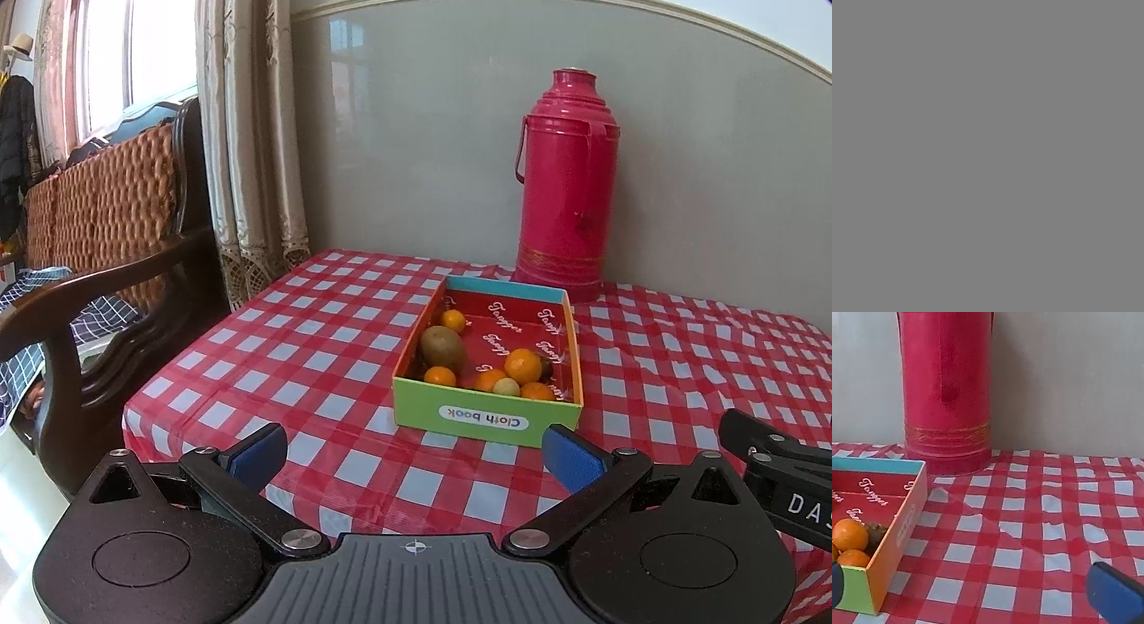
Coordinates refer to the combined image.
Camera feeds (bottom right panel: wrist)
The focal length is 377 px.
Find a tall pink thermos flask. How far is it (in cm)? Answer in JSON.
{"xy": [947, 356], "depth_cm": 51.0}
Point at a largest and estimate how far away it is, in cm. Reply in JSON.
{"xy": [850, 535], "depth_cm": 37.4}
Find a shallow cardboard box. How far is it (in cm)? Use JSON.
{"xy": [885, 568], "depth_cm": 35.2}
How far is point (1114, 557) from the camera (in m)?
0.400
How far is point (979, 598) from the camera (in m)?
0.353
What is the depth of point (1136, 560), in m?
0.391
